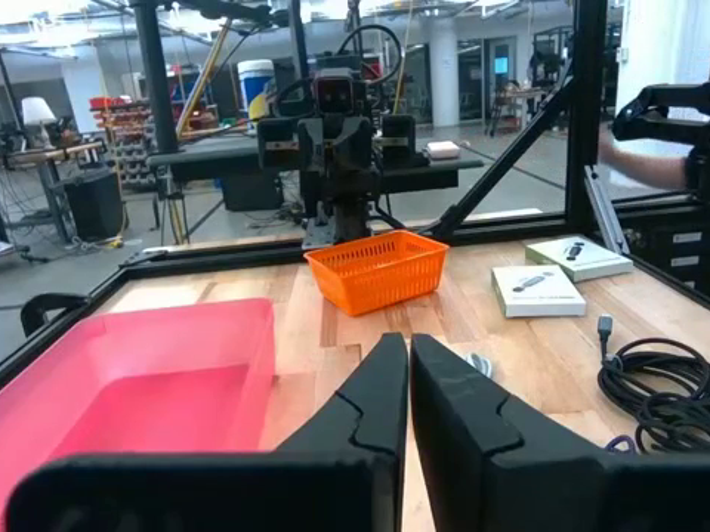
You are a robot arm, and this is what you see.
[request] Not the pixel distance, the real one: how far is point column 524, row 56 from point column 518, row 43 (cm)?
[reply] 11.6 cm
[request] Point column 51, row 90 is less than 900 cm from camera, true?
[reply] yes
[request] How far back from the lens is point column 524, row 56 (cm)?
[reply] 390.6 cm
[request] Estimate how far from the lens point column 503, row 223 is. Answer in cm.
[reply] 73.2 cm
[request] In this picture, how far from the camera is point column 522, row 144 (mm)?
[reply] 672 mm
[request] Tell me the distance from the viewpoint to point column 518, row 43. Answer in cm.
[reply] 387.5 cm
